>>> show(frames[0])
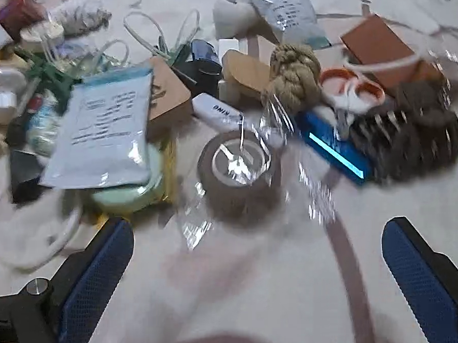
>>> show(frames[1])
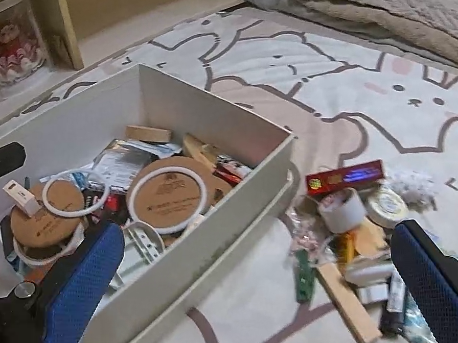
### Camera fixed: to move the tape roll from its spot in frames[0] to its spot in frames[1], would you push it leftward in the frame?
No.

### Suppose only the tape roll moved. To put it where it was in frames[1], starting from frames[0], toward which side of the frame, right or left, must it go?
Right.

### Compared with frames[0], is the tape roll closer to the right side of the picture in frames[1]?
Yes.

